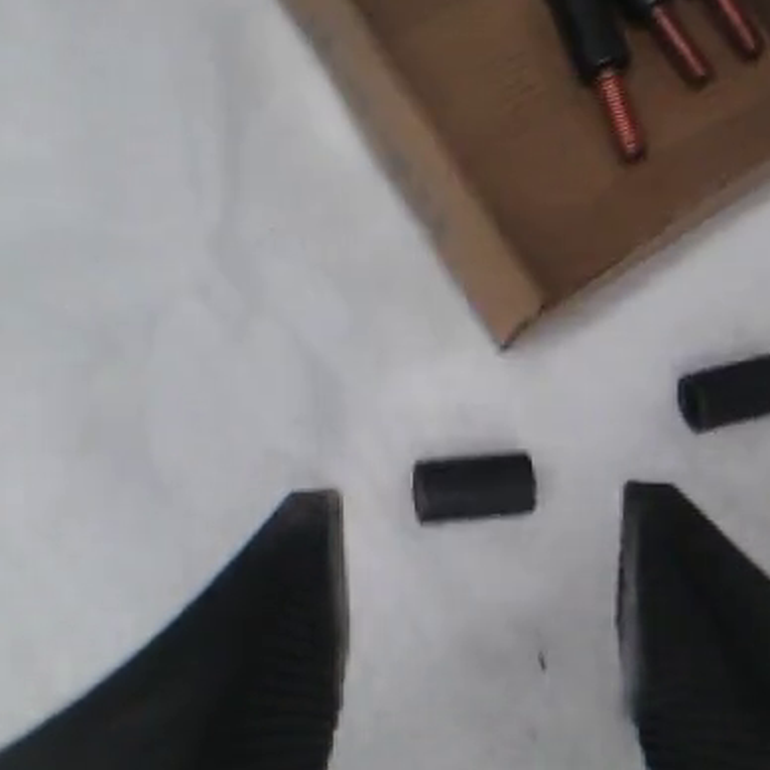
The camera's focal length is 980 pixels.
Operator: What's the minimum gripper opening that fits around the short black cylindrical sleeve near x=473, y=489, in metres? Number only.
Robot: 0.017
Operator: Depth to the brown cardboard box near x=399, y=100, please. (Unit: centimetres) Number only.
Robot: 24.3
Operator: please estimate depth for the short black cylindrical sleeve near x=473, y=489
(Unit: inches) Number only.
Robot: 10.4
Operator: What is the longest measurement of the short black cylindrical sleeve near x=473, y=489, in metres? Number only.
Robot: 0.034
